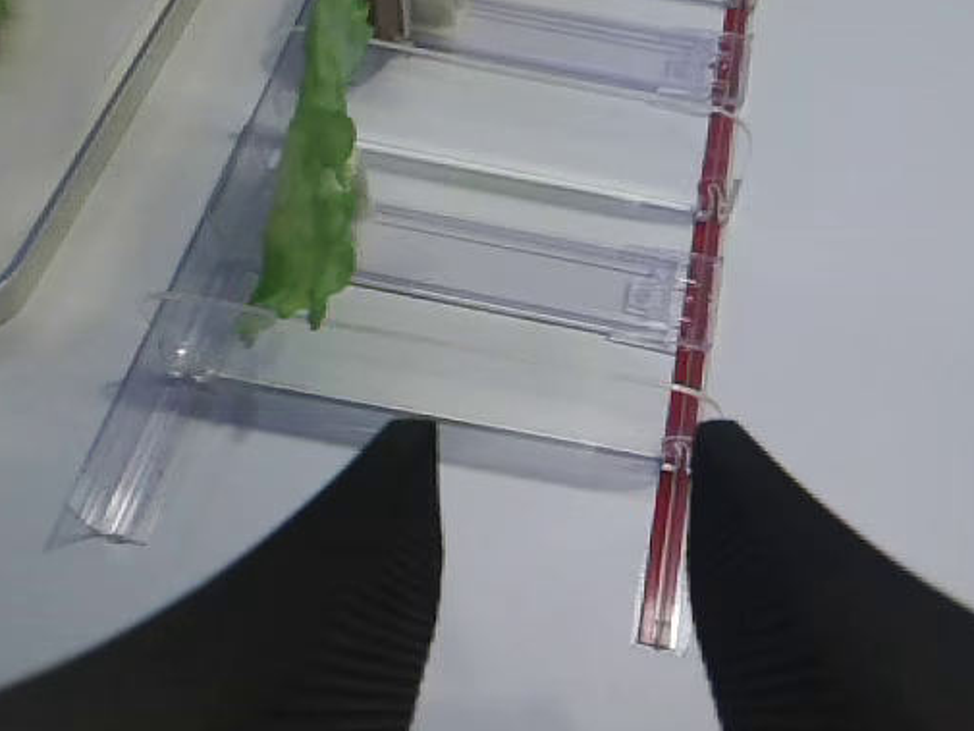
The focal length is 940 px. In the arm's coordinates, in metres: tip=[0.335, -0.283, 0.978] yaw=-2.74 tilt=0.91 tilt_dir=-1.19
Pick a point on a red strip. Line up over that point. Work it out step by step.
Red strip: at (668, 542)
Where the gripper would land: (546, 668)
Error right in the image ≈ 0.039 m
Error up in the image ≈ 0.038 m
Image right, in the arm's axes = (cos(yaw), sin(yaw)) = (cos(-2.74), sin(-2.74)) = (-0.920, -0.391)
Image up, in the arm's axes = (-sin(yaw), cos(yaw)) = (0.391, -0.920)
Move = error right × image right + error up × image up = 0.039 × (-0.920, -0.391) + 0.038 × (0.391, -0.920) = (-0.021, -0.050) m
Target = tip + move = (0.335, -0.283) + (-0.021, -0.050) = (0.314, -0.333) m
Distance to move = √((-0.021)² + (-0.050)²) = 0.054 m
Lined up to begin with (within 0.02 m)? 0.054 ≥ 0.02, so no
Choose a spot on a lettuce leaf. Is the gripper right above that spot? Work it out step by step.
Lettuce leaf: at (321, 197)
Where the gripper would land: (546, 668)
Error right in the image ≈ -0.064 m
Error up in the image ≈ 0.107 m
Image right, in the arm's axes = (cos(yaw), sin(yaw)) = (cos(-2.74), sin(-2.74)) = (-0.920, -0.391)
Image up, in the arm's axes = (-sin(yaw), cos(yaw)) = (0.391, -0.920)
Move = error right × image right + error up × image up = -0.064 × (-0.920, -0.391) + 0.107 × (0.391, -0.920) = (0.101, -0.073) m
Target = tip + move = (0.335, -0.283) + (0.101, -0.073) = (0.436, -0.356) m
Distance to move = √(0.101² + (-0.073)²) = 0.125 m
Lined up (within 0.02 m)? 0.125 ≥ 0.02, so no
